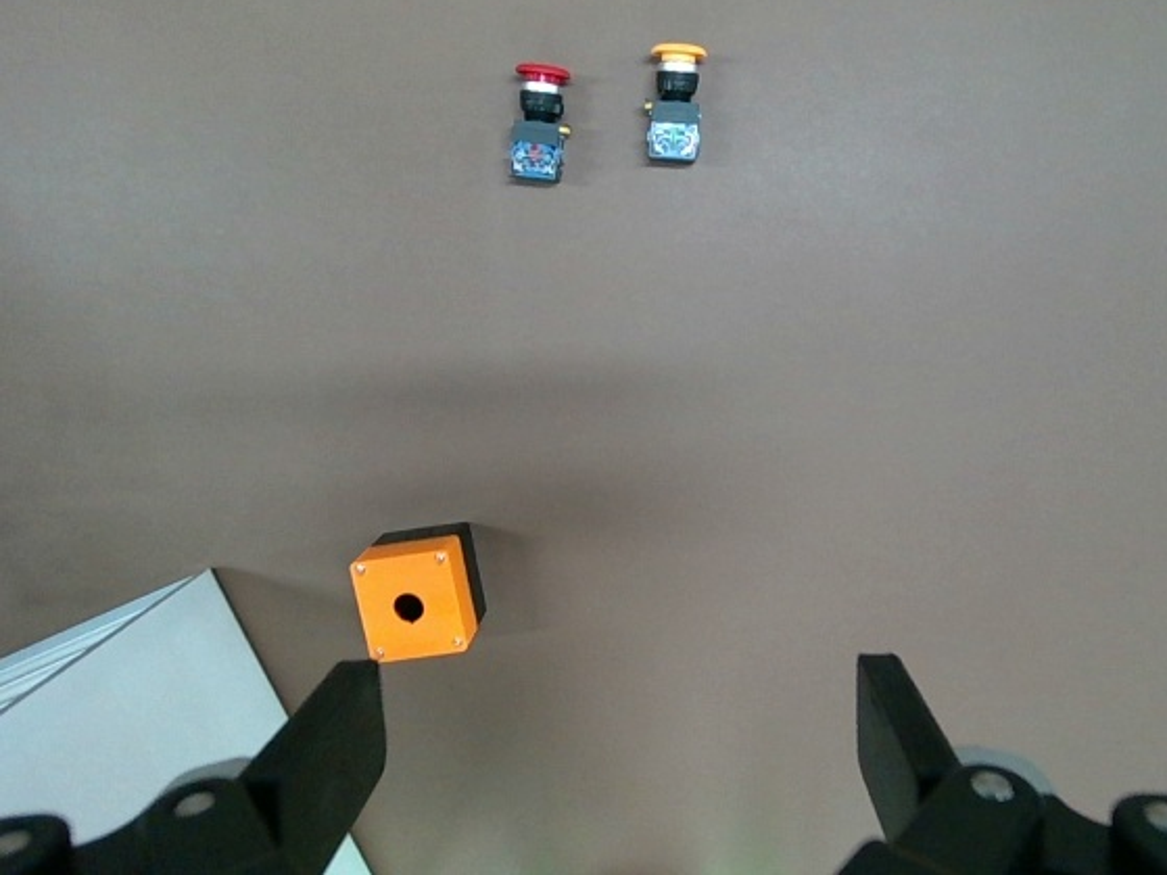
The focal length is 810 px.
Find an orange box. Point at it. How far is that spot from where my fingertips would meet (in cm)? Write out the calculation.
Where the fingertips would meet: at (619, 671), depth ~ 16.4 cm
Orange box: at (414, 581), depth ~ 57.2 cm
Forward = object depth - fingertip depth = 57.2 - 16.4 = 40.8 cm
Right of the fingertips ~ -17.3 cm
Down from the fingertips ~ 8.6 cm
Total distance = sqrt(forward**2 + right**2 + down**2) = sqrt(40.8**2 + (-17.3)**2 + 8.6**2) = 45.1 cm
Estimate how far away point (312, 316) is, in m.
0.607
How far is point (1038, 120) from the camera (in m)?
0.584
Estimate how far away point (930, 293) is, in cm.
60.3
